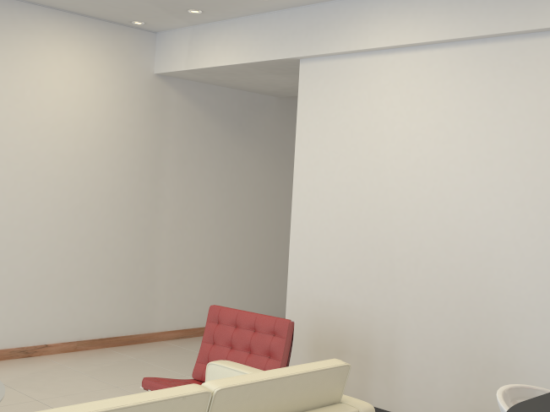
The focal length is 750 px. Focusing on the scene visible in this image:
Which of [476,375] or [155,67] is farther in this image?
[155,67]

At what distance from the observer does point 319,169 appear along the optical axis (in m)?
6.15

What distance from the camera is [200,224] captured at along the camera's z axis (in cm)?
818

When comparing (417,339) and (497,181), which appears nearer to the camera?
(497,181)

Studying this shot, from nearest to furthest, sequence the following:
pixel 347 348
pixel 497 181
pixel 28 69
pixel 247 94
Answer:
1. pixel 497 181
2. pixel 347 348
3. pixel 28 69
4. pixel 247 94

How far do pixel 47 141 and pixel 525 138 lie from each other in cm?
414

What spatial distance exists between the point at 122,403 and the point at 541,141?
11.4ft

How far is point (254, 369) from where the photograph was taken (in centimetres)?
371

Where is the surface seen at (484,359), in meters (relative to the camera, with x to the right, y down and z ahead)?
(1.39, 1.01, 5.14)

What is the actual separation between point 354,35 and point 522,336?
2.54 m

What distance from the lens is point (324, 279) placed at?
609 centimetres

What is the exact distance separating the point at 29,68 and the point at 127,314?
103 inches

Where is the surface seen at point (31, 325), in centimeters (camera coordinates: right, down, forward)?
(-220, 108, 677)

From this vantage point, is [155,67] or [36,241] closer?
[36,241]

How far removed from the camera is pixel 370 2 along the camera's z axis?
5.73m

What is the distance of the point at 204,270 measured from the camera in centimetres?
825

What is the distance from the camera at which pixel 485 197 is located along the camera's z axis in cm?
515

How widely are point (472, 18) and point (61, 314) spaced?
176 inches

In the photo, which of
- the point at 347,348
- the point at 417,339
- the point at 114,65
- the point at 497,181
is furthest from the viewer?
the point at 114,65

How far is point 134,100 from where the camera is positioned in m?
7.44

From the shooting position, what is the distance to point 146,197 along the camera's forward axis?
25.0 feet

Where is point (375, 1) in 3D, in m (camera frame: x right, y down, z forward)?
(0.77, -1.58, 5.70)

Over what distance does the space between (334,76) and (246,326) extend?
2256mm
